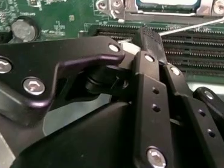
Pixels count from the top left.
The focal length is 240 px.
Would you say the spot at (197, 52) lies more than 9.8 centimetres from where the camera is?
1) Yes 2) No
1)
